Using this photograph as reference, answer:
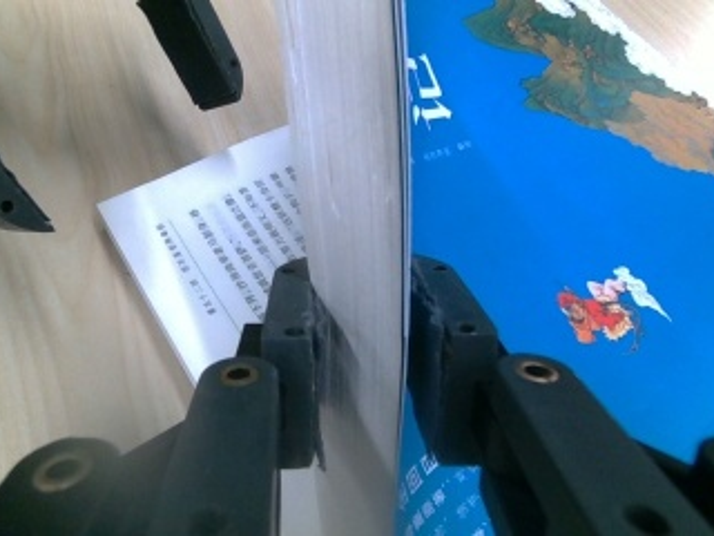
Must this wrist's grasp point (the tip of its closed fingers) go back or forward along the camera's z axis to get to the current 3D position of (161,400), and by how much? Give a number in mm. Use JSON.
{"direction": "forward", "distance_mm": 38}

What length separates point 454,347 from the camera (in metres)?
0.078

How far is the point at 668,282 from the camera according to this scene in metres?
0.206

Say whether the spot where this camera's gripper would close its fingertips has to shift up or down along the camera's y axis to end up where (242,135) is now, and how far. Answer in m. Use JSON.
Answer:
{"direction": "up", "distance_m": 0.065}

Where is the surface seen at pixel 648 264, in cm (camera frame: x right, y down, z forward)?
(11.9, -0.1, 20.8)

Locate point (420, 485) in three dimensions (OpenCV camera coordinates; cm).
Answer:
(1.7, 6.0, 13.5)

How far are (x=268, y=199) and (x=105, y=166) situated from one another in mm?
73

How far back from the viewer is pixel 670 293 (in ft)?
0.667

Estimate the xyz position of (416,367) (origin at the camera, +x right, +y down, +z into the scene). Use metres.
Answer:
(0.011, 0.019, 0.092)

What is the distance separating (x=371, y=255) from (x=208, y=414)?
0.130 feet

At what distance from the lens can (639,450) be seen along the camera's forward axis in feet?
0.186

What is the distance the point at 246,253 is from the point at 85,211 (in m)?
0.070

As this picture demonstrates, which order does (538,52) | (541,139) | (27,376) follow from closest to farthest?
(27,376), (541,139), (538,52)

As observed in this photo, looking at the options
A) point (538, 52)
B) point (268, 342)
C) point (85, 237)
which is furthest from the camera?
point (538, 52)

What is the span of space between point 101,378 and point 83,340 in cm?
1.5

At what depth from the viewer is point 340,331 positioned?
0.091m

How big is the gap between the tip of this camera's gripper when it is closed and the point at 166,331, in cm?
7.0

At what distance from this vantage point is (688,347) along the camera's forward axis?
19.3cm

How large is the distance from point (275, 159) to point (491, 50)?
14.1 centimetres

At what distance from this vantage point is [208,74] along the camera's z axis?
163mm

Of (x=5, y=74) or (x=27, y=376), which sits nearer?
(x=27, y=376)

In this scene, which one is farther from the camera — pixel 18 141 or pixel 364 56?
pixel 18 141

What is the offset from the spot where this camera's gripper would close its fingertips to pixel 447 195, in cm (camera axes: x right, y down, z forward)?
(3.8, -3.7, 9.4)

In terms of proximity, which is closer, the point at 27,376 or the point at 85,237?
the point at 27,376

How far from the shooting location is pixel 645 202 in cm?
22.3

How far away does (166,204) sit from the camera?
0.165 m

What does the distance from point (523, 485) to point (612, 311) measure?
0.150 m
